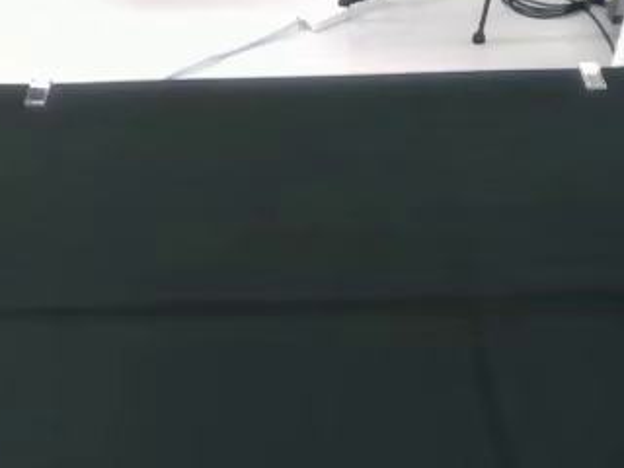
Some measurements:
The distance from the camera to the spot at (597,223) comes out to 0.905 meters.
Going straight from the spot at (59,94) to the spot at (597,223) covers 0.486 meters.
The distance separating the spot at (615,174) and the spot at (12,18) is roughly 2.232 meters.
The image puts the spot at (351,416) at a depth of 0.734 meters.
